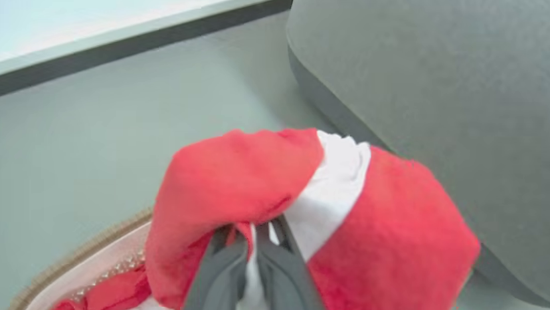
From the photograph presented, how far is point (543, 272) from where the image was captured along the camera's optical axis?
1.206 feet

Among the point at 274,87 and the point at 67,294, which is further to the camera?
the point at 274,87

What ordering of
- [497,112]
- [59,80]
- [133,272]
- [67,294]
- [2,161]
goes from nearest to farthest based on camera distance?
[67,294], [133,272], [497,112], [2,161], [59,80]

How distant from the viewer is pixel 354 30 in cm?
43.0

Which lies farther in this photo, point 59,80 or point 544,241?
point 59,80

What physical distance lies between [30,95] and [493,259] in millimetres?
720

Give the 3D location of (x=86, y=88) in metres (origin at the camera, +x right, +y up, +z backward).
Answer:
(-0.324, 0.114, -0.534)

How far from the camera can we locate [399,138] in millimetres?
440

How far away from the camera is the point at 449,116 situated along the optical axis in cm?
37.9

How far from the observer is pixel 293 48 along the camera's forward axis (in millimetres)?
529

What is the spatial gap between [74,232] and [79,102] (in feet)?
0.761

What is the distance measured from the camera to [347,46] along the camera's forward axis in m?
0.449

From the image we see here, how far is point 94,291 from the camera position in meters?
0.264

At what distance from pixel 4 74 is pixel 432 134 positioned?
24.24 inches

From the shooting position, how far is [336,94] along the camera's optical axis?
497 mm

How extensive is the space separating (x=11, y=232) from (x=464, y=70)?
22.21 inches

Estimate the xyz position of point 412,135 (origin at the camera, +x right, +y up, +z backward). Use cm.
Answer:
(17.2, 2.4, -42.5)

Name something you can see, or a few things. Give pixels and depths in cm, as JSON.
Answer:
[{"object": "basket", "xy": [38, 303], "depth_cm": 22.9}]
